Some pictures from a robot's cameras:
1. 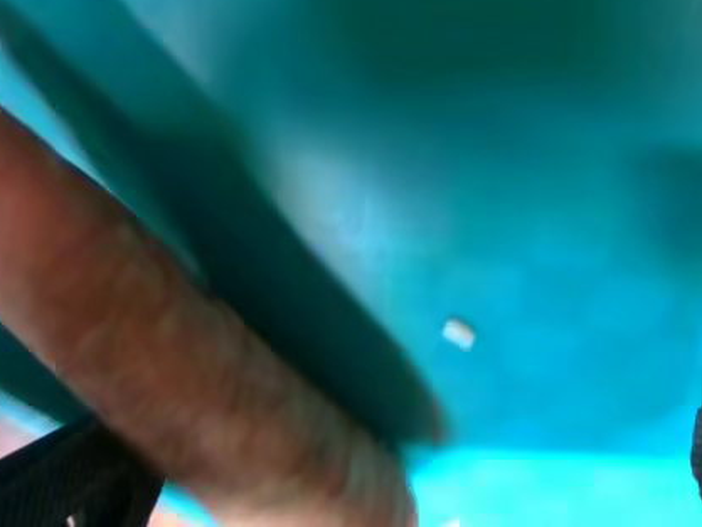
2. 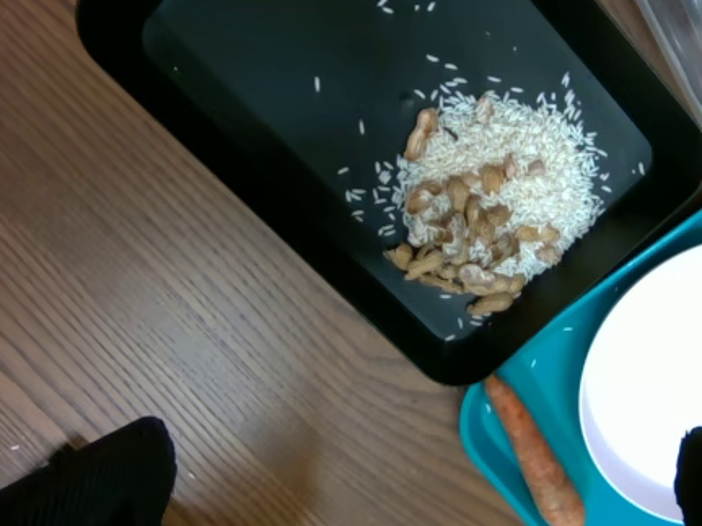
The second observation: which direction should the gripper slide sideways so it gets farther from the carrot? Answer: left
